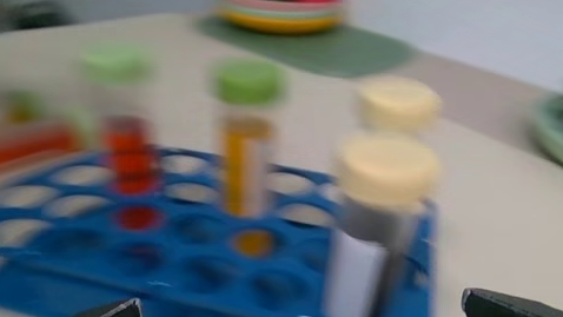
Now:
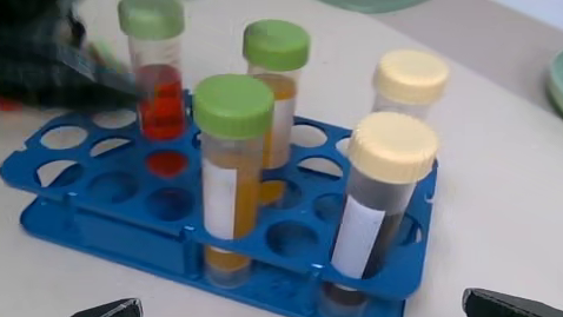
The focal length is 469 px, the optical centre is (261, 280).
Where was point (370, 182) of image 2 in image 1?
[362, 210]
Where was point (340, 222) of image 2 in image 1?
[331, 265]
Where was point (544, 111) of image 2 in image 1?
[535, 156]
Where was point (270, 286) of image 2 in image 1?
out of view
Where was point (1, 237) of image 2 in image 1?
out of view
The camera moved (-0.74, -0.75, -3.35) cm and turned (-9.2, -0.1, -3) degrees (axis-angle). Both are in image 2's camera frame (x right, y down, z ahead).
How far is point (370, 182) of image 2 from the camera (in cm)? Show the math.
Match in image 1: (362, 210)
Lens distortion: small
With the camera's turn undone = (362, 210) rotated by (9.2, 0.1, 3) degrees = (372, 136)
Disparity in y = 136 - 182 = -46 px
Pixels from centre = 136 - 280 = -144 px
Depth = (focal length * move down - pixels from centre * move ahead) / disparity = (469 * (-0.75) - (-144) * (-3.35)) / (-46) = (-351.75 - 482.4) / (-46) = -834.15 / (-46) = 18.1 cm
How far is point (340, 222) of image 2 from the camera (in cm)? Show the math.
Match in image 1: (331, 265)
Lens distortion: small
With the camera's turn undone = (331, 265) rotated by (9.2, 0.1, 3) degrees = (336, 192)
Disparity in y = 192 - 222 = -30 px
Pixels from centre = 192 - 280 = -88 px
Depth = (focal length * move down - pixels from centre * move ahead) / disparity = (469 * (-0.75) - (-88) * (-3.35)) / (-30) = (-351.75 - 294.8) / (-30) = -646.55 / (-30) = 21.6 cm
